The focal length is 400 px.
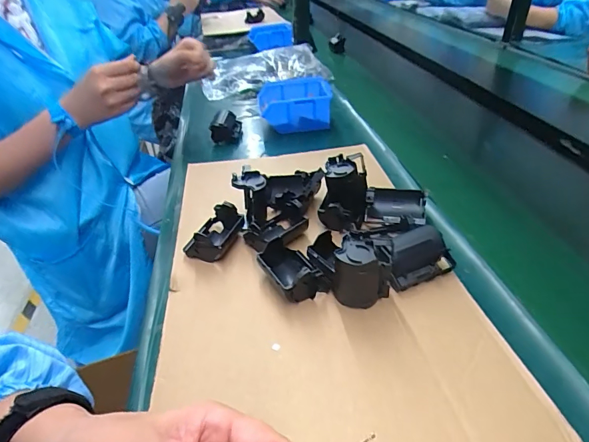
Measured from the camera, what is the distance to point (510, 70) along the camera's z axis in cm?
115.5

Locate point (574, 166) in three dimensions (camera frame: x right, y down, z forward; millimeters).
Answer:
(472, -92, 673)

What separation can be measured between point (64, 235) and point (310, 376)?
57.0 cm

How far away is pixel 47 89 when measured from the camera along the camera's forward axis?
0.65 m

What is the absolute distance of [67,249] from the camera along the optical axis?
2.330 ft

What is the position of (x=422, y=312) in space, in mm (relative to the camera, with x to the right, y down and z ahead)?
(124, 89, 386)

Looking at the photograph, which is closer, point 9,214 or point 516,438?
point 516,438

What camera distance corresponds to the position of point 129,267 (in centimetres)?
76.1

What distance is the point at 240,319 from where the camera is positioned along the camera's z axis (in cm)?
39.2

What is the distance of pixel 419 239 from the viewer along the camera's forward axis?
0.41 metres

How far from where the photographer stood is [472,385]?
312 millimetres

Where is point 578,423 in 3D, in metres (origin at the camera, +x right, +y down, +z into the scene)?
(0.203, 0.145, 0.284)

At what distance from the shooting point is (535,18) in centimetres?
141.5

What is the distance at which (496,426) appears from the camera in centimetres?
28.3

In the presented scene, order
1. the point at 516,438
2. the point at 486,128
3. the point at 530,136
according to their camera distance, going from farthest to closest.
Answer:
1. the point at 486,128
2. the point at 530,136
3. the point at 516,438

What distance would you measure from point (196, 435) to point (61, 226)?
0.64 m

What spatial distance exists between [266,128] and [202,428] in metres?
0.64

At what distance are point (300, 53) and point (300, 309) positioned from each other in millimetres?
820

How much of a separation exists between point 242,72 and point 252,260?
2.428ft

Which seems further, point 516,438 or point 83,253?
point 83,253

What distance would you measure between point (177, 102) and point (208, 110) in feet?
0.67

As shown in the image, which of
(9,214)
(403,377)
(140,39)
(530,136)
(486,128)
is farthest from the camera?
(140,39)
